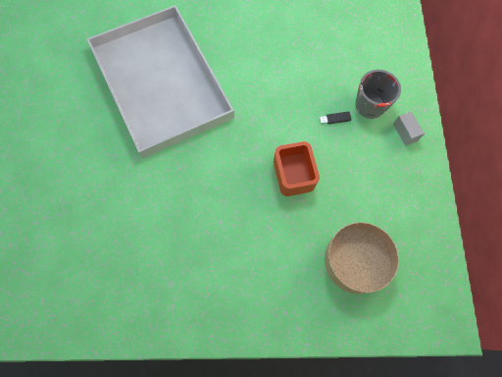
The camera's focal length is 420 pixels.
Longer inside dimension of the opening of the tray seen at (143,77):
238 millimeters
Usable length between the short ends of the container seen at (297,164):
61 millimeters
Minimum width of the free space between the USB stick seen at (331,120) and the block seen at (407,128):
74 millimeters
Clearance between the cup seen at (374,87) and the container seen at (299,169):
119 millimeters
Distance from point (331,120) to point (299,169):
109 millimeters
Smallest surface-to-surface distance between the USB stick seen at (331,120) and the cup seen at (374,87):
15 millimeters
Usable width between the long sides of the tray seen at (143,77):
165 millimeters
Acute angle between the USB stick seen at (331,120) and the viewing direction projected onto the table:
77 deg
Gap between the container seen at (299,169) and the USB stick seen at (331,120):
62 millimeters
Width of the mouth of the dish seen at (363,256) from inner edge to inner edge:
101 millimeters
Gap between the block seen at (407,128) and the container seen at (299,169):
165 millimeters
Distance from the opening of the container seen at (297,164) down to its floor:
34 millimeters
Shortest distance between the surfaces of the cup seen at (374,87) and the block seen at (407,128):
20 millimeters
